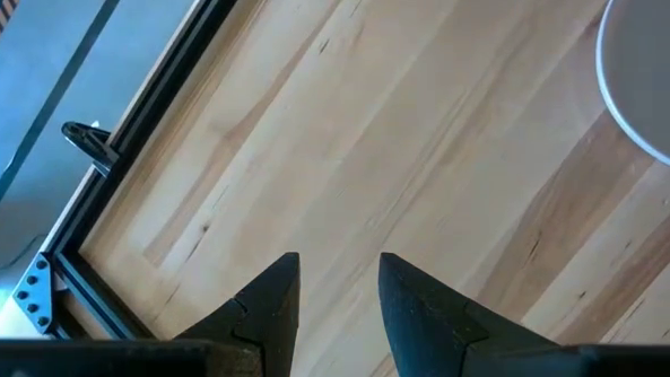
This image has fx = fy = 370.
L/R offset to the white plate at (635,79) from the tips? Answer in a sentence. Taken left-right from the claw, the white plate at (635,79) is located 214 mm right.
Looking through the gripper camera, what's the vertical distance between the gripper's aim line and the white plate at (635,79)? Answer in a sentence. In the gripper's frame, the white plate at (635,79) sits relative to its pointing line, up or down, at 52 mm up.
In the direction the gripper is pointing, how far off is the white plate at (635,79)? Answer in a sentence. The axial distance from the jaws to the white plate at (635,79) is 169 mm.
